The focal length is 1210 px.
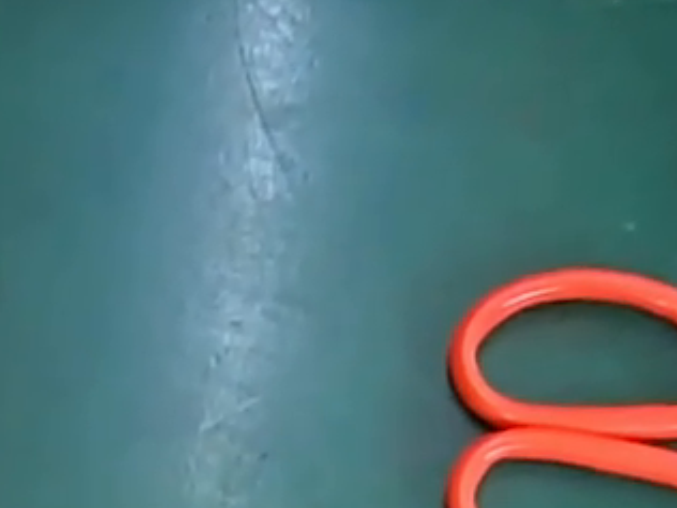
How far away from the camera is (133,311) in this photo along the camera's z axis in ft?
0.92

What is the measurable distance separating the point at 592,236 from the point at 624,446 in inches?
2.20

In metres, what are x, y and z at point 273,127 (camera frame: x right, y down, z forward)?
(-0.017, -0.032, 0.307)

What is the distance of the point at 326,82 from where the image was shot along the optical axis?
1.036 feet

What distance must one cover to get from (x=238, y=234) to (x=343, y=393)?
1.84 inches

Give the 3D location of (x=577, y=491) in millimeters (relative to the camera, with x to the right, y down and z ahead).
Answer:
(52, 52, 271)

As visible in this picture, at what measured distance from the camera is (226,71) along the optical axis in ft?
1.02

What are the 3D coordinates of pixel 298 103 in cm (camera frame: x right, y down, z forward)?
(-1.0, -3.8, 31.2)

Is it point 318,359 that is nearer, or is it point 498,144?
point 318,359

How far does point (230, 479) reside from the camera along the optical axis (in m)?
0.26

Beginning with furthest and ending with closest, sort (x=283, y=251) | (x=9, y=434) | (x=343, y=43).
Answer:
(x=343, y=43)
(x=283, y=251)
(x=9, y=434)

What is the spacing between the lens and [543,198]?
306mm

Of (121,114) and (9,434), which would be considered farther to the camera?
(121,114)

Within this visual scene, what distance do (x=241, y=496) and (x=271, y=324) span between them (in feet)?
0.14

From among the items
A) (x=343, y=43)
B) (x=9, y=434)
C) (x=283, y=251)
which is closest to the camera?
(x=9, y=434)

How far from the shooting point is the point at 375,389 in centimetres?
27.7

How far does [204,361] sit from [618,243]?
104 mm

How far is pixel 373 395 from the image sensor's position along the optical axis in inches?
10.90

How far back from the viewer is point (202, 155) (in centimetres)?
30.0

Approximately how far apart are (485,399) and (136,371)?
7.8 centimetres

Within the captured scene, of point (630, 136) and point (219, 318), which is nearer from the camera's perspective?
point (219, 318)

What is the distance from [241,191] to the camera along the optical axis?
0.30 metres

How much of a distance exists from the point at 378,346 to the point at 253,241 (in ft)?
0.13
